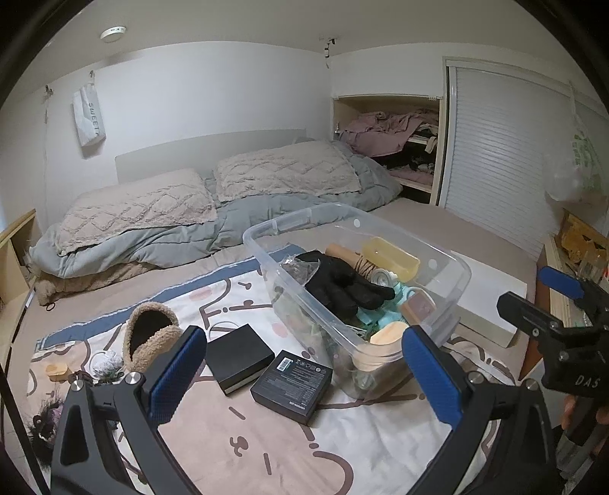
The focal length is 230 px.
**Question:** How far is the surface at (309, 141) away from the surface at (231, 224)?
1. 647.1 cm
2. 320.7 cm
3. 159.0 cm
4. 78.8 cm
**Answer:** 4.

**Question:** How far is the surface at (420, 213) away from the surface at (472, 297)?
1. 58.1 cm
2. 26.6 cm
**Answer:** 1.

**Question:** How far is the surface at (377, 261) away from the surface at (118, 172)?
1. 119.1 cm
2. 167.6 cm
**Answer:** 1.

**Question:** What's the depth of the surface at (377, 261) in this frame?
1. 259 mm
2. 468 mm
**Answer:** 2.

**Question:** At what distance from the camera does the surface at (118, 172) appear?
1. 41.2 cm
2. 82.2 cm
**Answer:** 2.

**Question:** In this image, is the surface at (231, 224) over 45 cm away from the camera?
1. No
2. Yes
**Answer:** 2.

